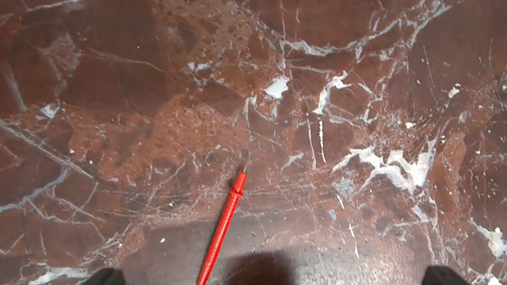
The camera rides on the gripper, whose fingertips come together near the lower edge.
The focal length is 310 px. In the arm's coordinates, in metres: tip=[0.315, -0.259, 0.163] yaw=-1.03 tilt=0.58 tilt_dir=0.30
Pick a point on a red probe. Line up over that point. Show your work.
Red probe: at (236, 193)
Where the gripper would land: (243, 196)
Error right in the picture ≈ -0.005 m
Error up in the picture ≈ 0.003 m
Picture right, in the arm's axes = (cos(yaw), sin(yaw)) = (cos(-1.03), sin(-1.03)) = (0.515, -0.857)
Picture up, in the arm's axes = (-sin(yaw), cos(yaw)) = (0.857, 0.515)
Move = error right * picture right + error up * picture up = -0.005 * (0.515, -0.857) + 0.003 * (0.857, 0.515) = (0.000, 0.006) m
Goal = tip + move = (0.315, -0.259) + (0.000, 0.006) = (0.315, -0.253) m
Distance to move = sqrt(0.000^2 + 0.006^2) = 0.006 m
Lined up to begin with (within 0.02 m)? 0.006 < 0.02, so yes
